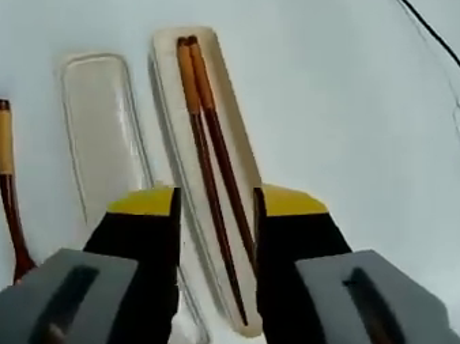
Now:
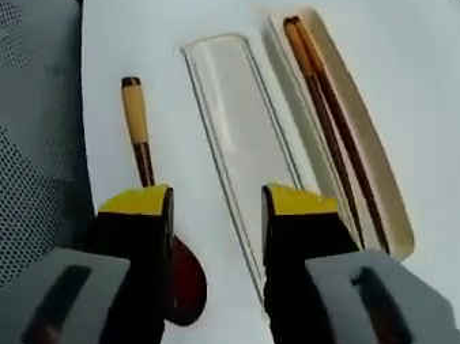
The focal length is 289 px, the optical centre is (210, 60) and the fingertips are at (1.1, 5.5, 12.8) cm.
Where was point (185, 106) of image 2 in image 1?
[55, 136]
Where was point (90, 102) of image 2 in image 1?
out of view
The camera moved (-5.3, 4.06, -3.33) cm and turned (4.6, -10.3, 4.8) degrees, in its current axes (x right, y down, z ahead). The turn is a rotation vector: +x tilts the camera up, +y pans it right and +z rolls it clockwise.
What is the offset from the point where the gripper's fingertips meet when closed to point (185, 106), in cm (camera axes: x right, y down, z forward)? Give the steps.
Match in image 1: (55, 136)
Lens distortion: too large to triangulate
Depth ≈ 21.9 cm
Right of the camera = (x − centre x) × depth ÷ focal length = (185 − 210) × 21.9 ÷ 289 = -1.9 cm
Down from the camera = (y − centre y) × depth ÷ focal length = (106 − 60) × 21.9 ÷ 289 = 3.5 cm
From the fingertips = (right, down, depth) − fingertips = (-1.9, 3.5, 21.9) − (1.1, 5.5, 12.8) = (-3.0, -2.0, 9.1) cm
Between the fingers? no
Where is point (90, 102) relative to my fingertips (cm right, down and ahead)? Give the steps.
Match in image 1: out of view, so can't triangulate
Depth ≈ 21.2 cm
Right of the camera ≈ -9.5 cm
Down from the camera ≈ 3.3 cm
From the fingertips = (right, down, depth) − fingertips = (-9.5, 3.3, 21.2) − (1.1, 5.5, 12.8) = (-10.6, -2.2, 8.4) cm
Between the fingers? no
